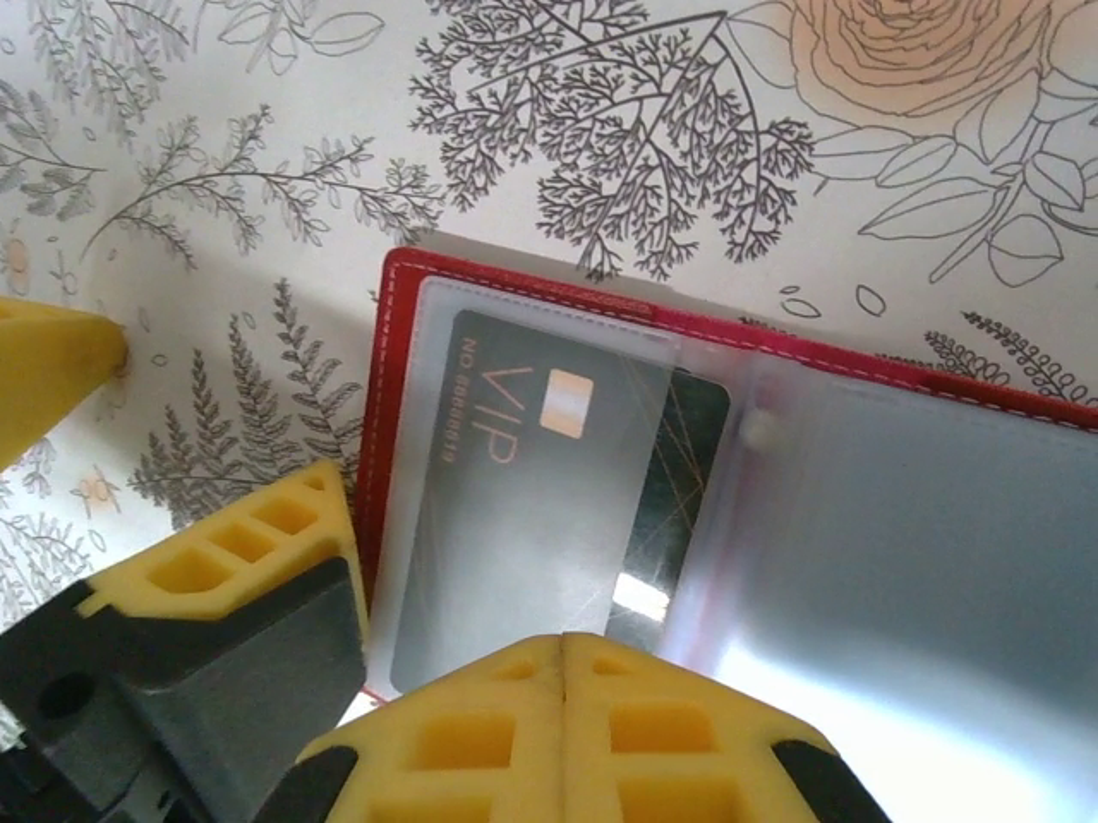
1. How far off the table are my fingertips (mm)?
I'd estimate 37 millimetres.
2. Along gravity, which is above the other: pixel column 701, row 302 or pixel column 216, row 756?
Pixel column 216, row 756 is higher.
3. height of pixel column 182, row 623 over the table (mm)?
It's 58 millimetres up.
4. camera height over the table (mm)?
The camera is at 116 millimetres.
